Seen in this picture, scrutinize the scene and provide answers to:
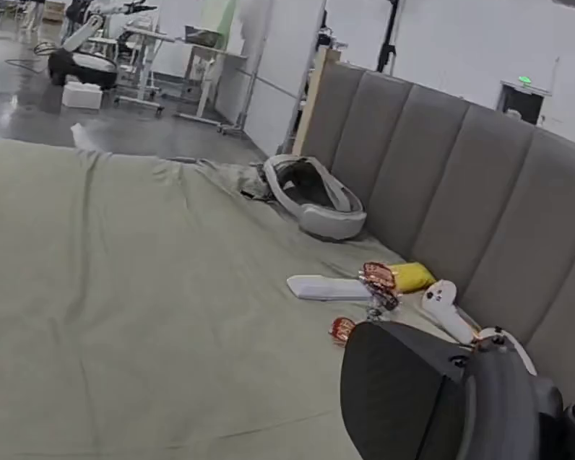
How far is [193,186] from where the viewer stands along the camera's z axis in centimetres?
90.0

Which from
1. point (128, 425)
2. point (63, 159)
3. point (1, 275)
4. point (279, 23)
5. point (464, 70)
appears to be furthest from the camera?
point (464, 70)

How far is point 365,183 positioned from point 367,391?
915 mm

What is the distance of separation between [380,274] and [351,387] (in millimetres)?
670

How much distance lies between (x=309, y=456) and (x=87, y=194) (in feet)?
1.887

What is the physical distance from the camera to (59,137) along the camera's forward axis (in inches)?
91.88

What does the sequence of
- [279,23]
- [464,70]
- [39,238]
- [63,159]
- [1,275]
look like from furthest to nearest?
[464,70]
[279,23]
[63,159]
[39,238]
[1,275]

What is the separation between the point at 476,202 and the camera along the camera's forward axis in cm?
75.4

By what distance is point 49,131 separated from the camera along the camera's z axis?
2.358 m

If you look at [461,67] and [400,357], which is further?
[461,67]

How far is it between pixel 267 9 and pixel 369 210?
301.2 centimetres

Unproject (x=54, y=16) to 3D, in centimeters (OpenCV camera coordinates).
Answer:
(-352.8, -334.6, 508.9)

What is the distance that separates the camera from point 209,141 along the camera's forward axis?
3350mm

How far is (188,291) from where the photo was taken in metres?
0.558

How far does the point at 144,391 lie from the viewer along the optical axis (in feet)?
1.246

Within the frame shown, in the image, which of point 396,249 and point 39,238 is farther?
point 396,249

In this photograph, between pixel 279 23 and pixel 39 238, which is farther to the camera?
pixel 279 23

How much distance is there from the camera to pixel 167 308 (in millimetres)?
509

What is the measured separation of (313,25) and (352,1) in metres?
6.946

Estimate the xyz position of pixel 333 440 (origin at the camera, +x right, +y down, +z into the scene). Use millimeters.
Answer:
(64, 224, 419)

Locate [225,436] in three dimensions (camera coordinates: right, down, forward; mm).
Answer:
(-45, 201, 374)

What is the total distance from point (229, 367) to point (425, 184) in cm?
57.3

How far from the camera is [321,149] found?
111.8 centimetres
